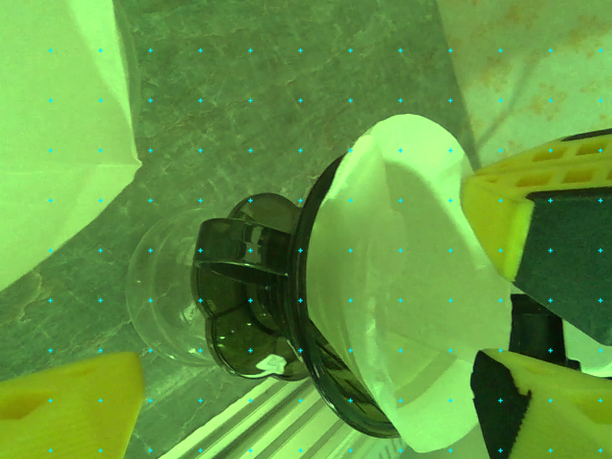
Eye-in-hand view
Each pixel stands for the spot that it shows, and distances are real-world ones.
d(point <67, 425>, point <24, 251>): 1.3 inches
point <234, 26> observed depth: 12.6 inches
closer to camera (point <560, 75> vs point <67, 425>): point <67, 425>
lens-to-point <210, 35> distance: 11.9 inches
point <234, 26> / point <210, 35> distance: 1.2 inches
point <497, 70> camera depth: 23.8 inches
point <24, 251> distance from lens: 2.6 inches
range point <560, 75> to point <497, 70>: 3.5 inches
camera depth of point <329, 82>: 15.4 inches
